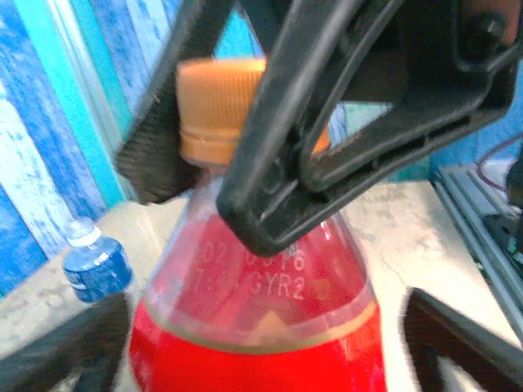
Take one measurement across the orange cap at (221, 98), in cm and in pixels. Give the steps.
Actual size ≈ 1.9 cm
Opposite edges: (221, 60), (221, 164)
Apparent size = 164 − 60 = 104 px
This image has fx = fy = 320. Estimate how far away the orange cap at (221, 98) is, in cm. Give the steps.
Depth = focal length × actual size / apparent size = 320 × 1.9 / 104 = 5.8 cm
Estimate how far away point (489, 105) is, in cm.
7.8
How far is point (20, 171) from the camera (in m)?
0.58
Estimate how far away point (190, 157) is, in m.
0.07
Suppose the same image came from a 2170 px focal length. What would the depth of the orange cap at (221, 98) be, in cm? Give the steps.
Depth = focal length × actual size / apparent size = 2170 × 1.9 / 104 = 39.6 cm
